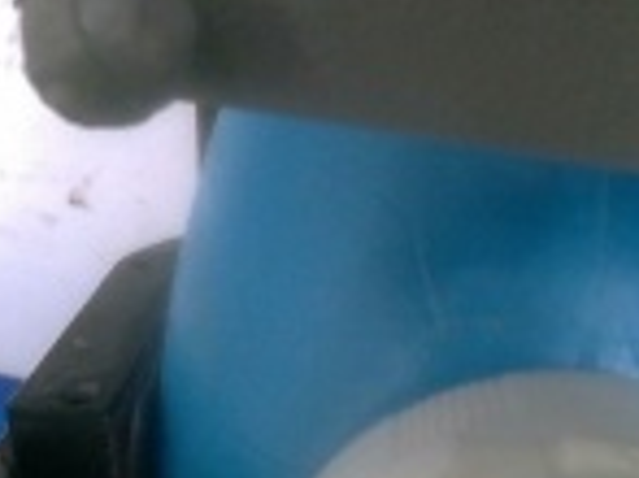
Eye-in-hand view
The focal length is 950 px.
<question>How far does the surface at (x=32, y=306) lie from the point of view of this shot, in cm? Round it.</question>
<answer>38 cm</answer>
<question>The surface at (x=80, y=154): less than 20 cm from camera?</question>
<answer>no</answer>
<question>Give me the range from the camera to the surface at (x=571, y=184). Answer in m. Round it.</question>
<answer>0.07 m</answer>
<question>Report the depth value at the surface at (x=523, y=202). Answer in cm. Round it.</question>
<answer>7 cm</answer>
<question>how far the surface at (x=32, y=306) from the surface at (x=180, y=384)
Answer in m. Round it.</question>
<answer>0.32 m</answer>
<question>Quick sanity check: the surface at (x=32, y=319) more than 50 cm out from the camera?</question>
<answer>no</answer>
